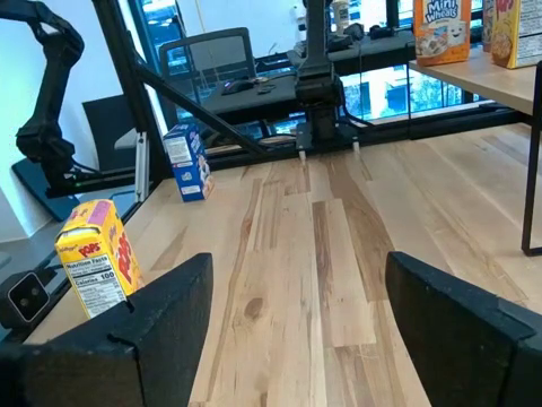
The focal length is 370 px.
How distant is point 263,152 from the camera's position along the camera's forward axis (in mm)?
768

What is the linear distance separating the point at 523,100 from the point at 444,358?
33.5 centimetres

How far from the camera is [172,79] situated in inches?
72.56

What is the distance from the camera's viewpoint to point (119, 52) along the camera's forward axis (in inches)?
27.16

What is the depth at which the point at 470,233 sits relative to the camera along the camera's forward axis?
1.340 feet

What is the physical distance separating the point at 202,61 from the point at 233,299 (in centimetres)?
164.6

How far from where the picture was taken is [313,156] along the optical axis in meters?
0.744

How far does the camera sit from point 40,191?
2.862 metres

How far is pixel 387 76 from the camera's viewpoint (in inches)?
42.70

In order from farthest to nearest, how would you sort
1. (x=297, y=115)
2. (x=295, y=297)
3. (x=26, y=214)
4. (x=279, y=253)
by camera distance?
(x=26, y=214) → (x=297, y=115) → (x=279, y=253) → (x=295, y=297)

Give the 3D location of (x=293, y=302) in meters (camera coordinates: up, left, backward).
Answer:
(-0.098, -0.022, -0.363)

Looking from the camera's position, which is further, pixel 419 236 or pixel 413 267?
pixel 419 236

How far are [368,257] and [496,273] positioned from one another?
12.2cm

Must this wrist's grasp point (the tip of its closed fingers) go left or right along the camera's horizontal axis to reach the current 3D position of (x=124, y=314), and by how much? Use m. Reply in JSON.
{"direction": "left", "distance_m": 0.038}

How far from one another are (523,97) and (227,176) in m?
0.514

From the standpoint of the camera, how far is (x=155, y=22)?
3.226 m

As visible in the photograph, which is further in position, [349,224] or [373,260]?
[349,224]

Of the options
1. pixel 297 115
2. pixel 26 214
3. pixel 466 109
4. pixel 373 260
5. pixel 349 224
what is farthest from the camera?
pixel 26 214

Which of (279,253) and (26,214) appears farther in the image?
(26,214)

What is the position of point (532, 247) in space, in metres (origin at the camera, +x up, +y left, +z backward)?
(-0.044, -0.263, -0.366)

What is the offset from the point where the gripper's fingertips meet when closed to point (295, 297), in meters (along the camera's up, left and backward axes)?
(-0.076, -0.014, -0.260)

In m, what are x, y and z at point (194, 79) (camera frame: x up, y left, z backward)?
(0.618, 0.380, -1.830)

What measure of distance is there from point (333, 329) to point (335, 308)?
0.028m

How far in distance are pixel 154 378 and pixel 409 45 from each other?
45.91 inches

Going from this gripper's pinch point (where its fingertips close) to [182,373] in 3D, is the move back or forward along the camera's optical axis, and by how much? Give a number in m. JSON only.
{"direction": "back", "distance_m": 0.028}

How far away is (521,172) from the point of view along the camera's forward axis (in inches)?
20.23

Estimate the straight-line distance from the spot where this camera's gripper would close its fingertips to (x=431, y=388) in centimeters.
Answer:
4.4
